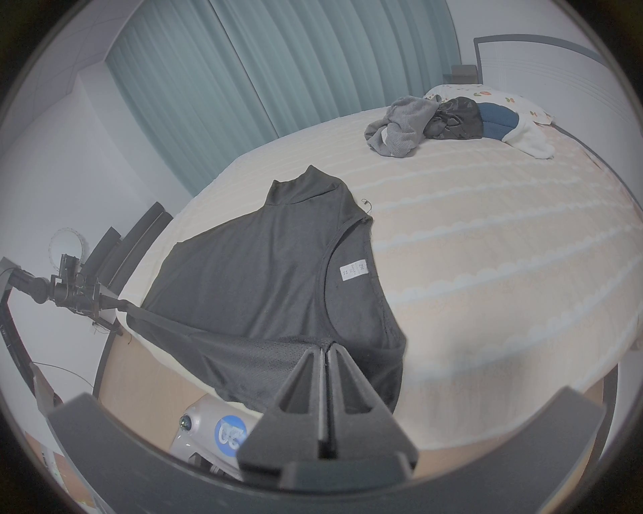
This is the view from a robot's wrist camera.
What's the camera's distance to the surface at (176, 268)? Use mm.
371 mm

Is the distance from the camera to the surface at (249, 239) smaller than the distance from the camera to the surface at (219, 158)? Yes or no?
yes

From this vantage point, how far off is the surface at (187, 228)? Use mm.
562 mm

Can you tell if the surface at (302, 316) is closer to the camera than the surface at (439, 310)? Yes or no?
no

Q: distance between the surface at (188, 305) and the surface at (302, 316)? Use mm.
239 mm

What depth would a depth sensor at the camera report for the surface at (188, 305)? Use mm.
267 mm

